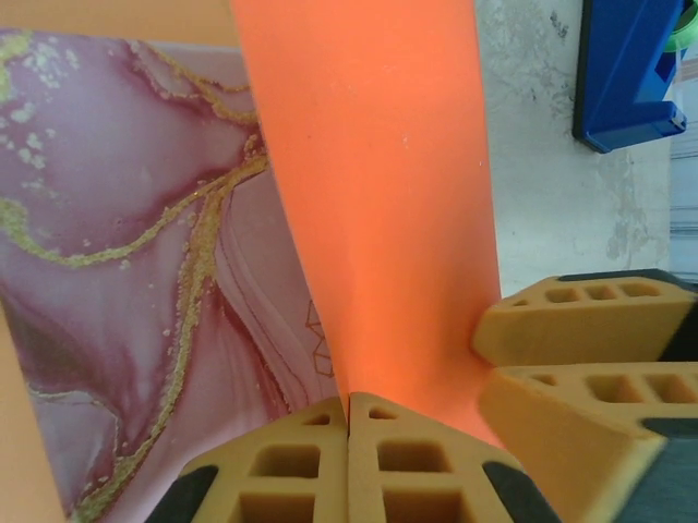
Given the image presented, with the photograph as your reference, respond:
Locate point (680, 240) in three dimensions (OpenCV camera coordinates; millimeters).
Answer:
(489, -27, 612)

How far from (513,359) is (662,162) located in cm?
53.7

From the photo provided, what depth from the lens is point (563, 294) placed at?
0.146 meters

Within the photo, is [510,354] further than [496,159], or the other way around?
[496,159]

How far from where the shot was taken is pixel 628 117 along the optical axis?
1.090ft

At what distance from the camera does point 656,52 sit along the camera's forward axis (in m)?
0.323

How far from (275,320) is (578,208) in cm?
33.3

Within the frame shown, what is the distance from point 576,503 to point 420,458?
0.165 feet

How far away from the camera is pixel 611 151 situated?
0.419 m

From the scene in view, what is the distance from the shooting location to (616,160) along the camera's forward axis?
42.8 centimetres

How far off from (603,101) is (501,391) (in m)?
0.334

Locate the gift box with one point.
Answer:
[131,272]

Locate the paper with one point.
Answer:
[382, 196]

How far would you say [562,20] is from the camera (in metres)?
0.341

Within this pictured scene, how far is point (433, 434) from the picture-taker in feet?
0.237

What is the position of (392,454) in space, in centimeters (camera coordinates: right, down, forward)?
(0.8, 3.3, 7.2)

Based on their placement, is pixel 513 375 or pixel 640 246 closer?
pixel 513 375

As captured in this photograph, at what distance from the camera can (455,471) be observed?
0.062 meters

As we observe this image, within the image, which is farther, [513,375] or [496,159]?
[496,159]
